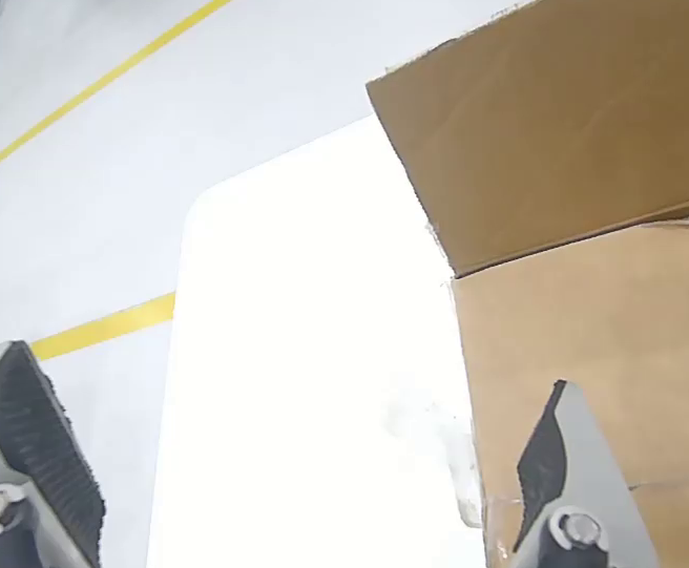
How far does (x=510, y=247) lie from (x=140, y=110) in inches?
90.53

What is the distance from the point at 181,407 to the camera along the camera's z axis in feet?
1.85

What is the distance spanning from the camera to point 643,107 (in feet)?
0.74

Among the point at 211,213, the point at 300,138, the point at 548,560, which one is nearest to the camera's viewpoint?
the point at 548,560

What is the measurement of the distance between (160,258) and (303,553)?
148.5 centimetres

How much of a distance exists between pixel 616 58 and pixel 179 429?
51.6cm

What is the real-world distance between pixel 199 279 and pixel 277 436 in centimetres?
25.3

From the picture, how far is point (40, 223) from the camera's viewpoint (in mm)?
2271

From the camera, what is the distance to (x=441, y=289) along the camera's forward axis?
482 mm

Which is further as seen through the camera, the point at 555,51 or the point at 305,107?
the point at 305,107

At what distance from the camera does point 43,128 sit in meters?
2.69

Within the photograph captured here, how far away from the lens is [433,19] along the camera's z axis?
1.59 metres

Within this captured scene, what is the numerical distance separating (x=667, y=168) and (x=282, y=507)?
0.39 m

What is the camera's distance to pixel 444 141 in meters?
0.25

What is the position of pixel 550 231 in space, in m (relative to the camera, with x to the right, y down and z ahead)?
(0.106, -0.026, 0.274)

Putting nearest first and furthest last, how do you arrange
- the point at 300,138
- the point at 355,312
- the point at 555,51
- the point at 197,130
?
the point at 555,51, the point at 355,312, the point at 300,138, the point at 197,130

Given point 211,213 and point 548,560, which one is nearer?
point 548,560

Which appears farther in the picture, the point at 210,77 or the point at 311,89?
the point at 210,77

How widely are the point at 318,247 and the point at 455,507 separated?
30.9 cm

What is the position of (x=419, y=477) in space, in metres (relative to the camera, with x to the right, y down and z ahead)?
(0.064, 0.161, 0.410)

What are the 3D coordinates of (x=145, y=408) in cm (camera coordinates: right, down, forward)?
(-61.0, 37.8, 146.4)

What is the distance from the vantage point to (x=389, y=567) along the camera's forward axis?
38.6 centimetres

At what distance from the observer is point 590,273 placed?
0.852 ft
